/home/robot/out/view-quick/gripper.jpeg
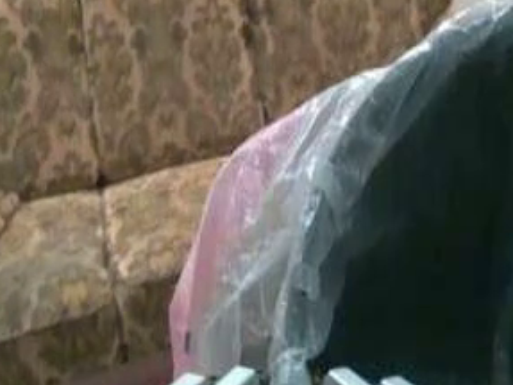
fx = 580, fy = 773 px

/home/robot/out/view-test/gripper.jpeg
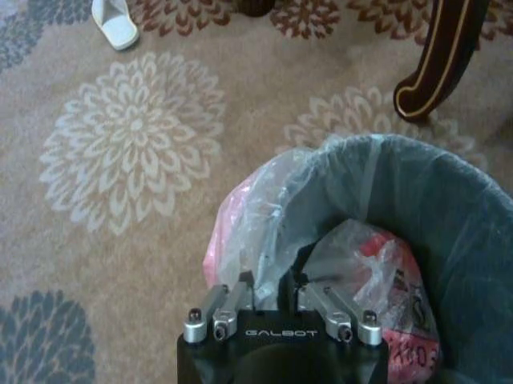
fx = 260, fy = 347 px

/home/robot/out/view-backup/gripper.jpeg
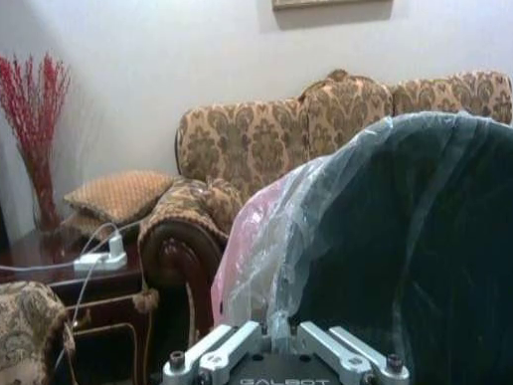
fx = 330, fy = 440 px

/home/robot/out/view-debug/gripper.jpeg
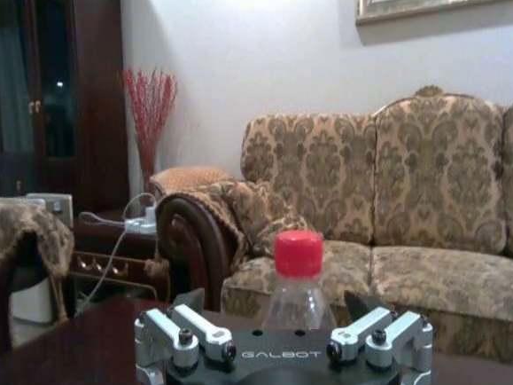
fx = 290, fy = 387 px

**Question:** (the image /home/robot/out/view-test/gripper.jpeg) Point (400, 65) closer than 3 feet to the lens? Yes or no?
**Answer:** Yes.

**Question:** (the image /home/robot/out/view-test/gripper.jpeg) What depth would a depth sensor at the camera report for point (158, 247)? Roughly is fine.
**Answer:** Approx. 2 feet.

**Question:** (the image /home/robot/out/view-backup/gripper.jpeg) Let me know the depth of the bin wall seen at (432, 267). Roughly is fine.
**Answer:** Approx. 1 foot.

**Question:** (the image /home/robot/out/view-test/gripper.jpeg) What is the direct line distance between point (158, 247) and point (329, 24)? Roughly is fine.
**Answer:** Approx. 2 feet.

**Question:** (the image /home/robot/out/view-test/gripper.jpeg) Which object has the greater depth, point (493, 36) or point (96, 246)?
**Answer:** Point (493, 36).

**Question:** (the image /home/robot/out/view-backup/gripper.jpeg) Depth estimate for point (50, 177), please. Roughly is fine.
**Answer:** Approx. 6 feet.

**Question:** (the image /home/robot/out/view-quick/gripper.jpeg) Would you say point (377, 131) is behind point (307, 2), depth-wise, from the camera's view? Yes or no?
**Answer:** No.

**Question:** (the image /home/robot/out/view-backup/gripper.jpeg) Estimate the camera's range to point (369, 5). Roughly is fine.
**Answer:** Approx. 7 feet.

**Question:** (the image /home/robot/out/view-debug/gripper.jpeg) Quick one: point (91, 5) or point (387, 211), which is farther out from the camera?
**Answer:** Point (91, 5).

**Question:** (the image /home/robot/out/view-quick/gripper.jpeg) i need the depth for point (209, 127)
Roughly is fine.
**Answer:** Approx. 6 feet.

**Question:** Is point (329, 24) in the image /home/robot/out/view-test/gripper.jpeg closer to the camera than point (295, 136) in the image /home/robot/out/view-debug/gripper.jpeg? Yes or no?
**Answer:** Yes.

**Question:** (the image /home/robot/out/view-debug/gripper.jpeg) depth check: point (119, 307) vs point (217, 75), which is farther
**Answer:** Point (217, 75).

